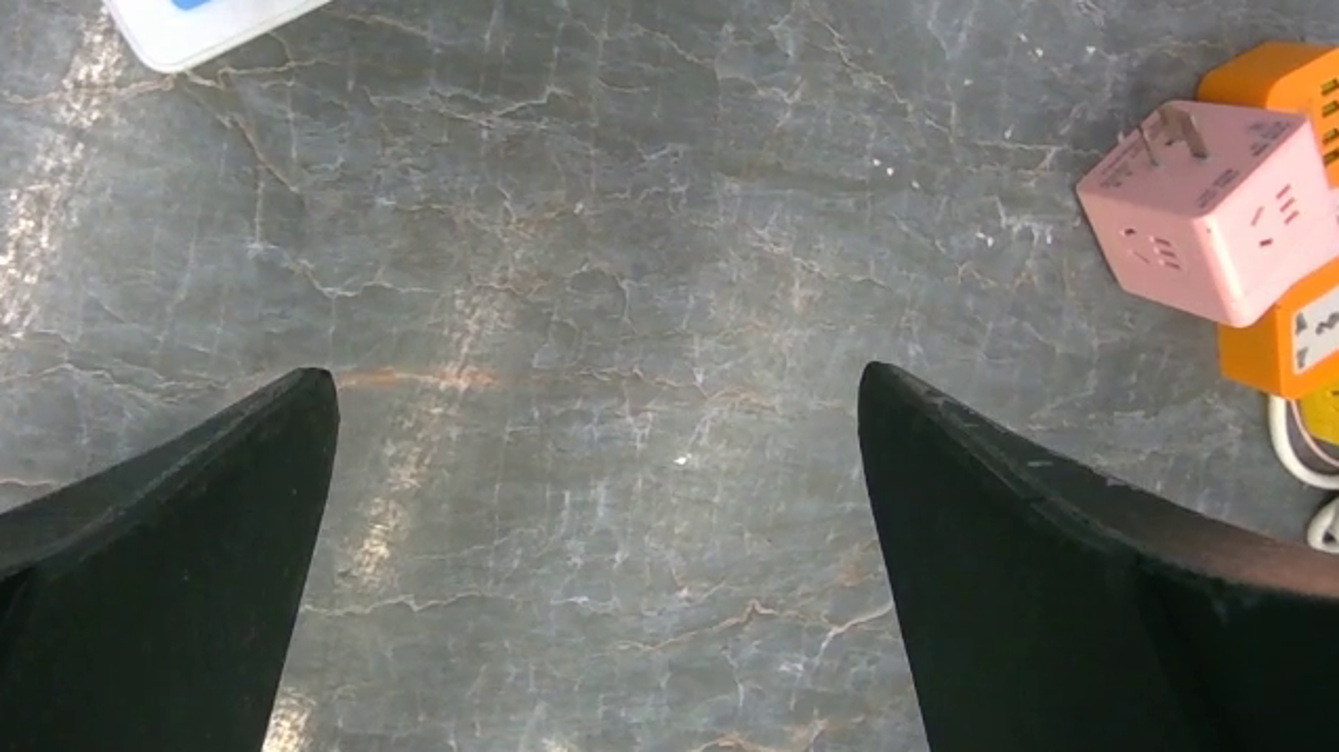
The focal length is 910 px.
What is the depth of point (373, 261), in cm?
27.9
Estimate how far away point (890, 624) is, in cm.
40.4
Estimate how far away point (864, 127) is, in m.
0.328
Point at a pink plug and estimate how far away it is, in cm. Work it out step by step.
Pixel: (1205, 196)
Opposite edges: (1148, 120), (1284, 291)
Apparent size = sqrt((1284 - 1148)^2 + (291 - 120)^2) = 218 px
Real size: about 8.2 cm
Depth = focal length * real size / apparent size = 910 * 8.2 / 218 = 34.2 cm
